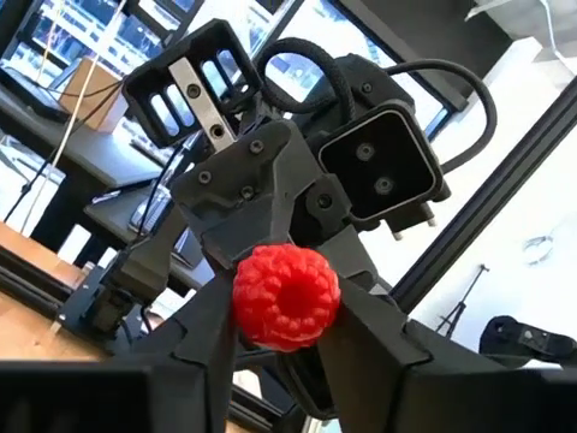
Gripper needs to face the red raspberry at (285, 282). What's the shift across and up/down? Answer in cm. Answer in a sentence. It needs 0.1 centimetres right and 1.4 centimetres up.
